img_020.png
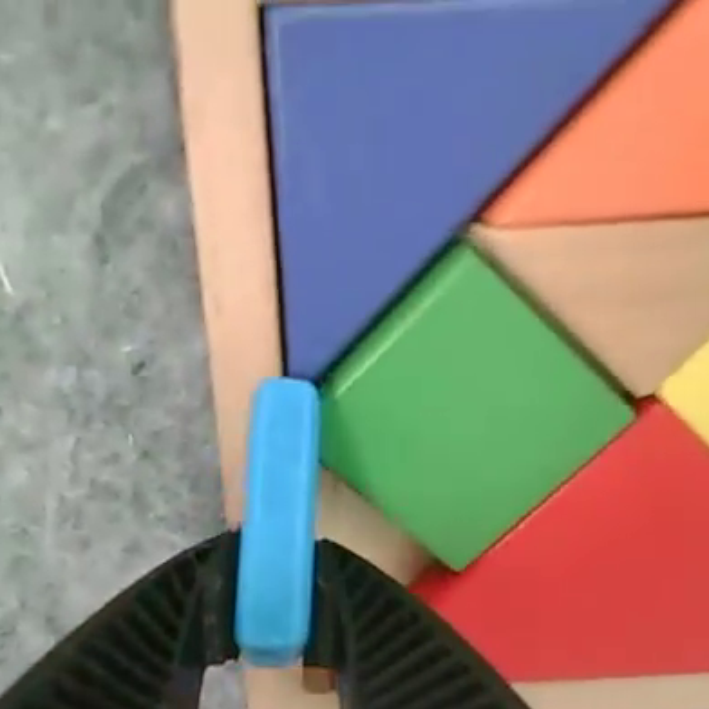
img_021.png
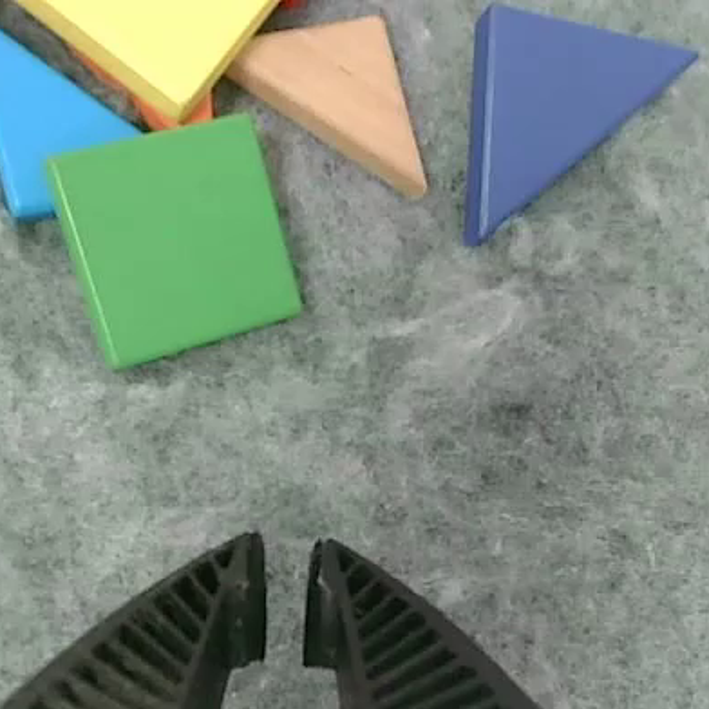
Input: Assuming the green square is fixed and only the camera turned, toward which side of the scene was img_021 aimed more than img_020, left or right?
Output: right
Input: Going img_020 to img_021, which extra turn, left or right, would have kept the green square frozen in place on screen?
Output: left
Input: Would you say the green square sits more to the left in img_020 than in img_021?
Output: no
